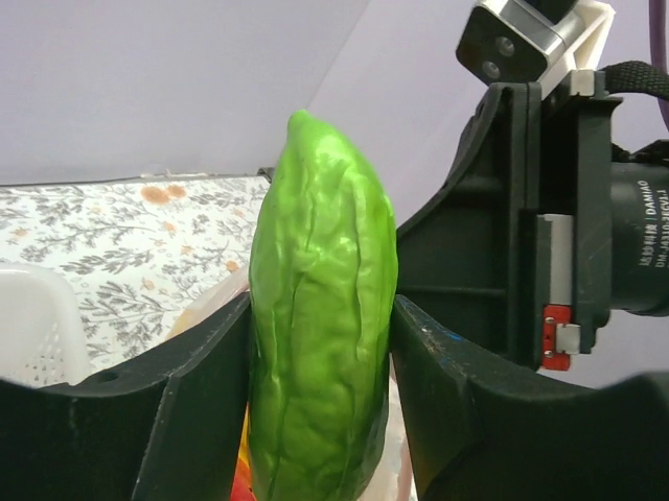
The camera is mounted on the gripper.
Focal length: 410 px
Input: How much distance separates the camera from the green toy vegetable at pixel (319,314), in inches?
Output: 4.3 inches
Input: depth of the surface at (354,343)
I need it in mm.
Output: 110 millimeters
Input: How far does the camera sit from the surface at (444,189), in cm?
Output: 14.7 centimeters
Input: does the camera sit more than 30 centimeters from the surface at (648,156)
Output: No
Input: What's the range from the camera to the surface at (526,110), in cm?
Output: 14.0 centimeters
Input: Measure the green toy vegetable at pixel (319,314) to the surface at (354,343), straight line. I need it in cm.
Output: 1.2 centimeters
